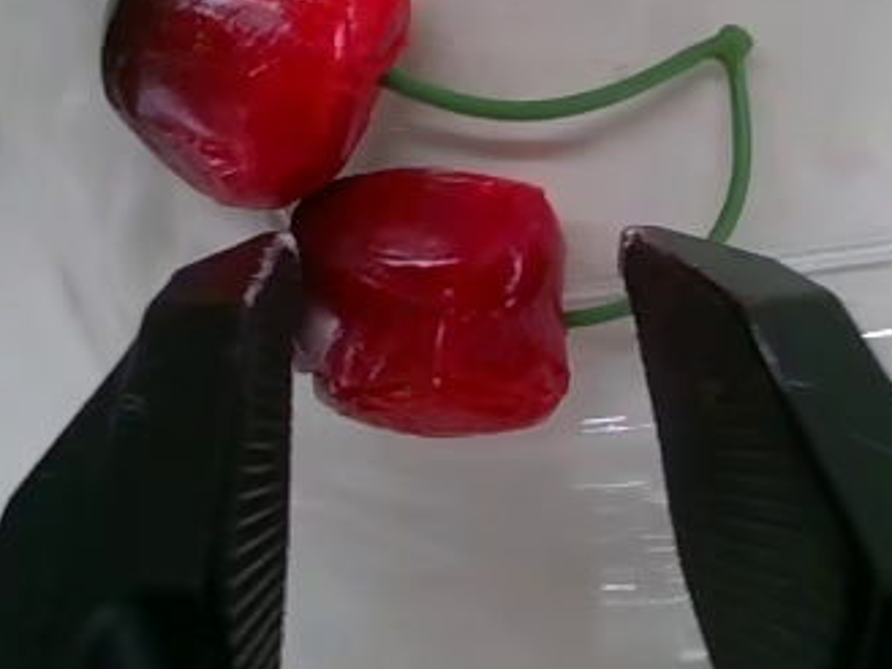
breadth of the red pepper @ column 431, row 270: 24 mm
